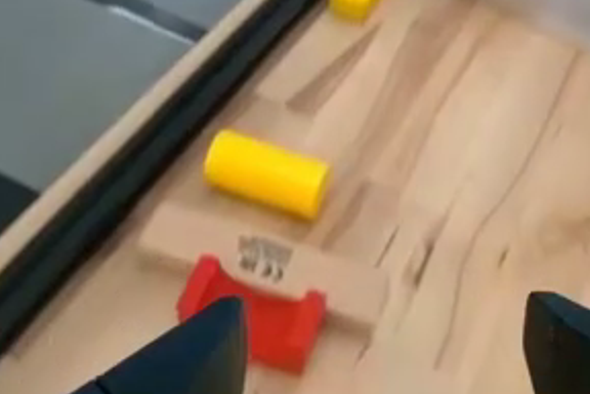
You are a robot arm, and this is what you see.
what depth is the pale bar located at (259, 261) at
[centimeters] Maybe 32.0 cm.
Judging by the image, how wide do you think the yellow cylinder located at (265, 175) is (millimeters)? About 33 mm.
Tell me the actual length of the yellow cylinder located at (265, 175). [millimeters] About 65 mm, I think.
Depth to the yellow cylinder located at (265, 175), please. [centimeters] Estimated at 34.1 cm.
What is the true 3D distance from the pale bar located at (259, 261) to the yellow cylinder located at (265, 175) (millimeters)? Estimated: 47 mm.
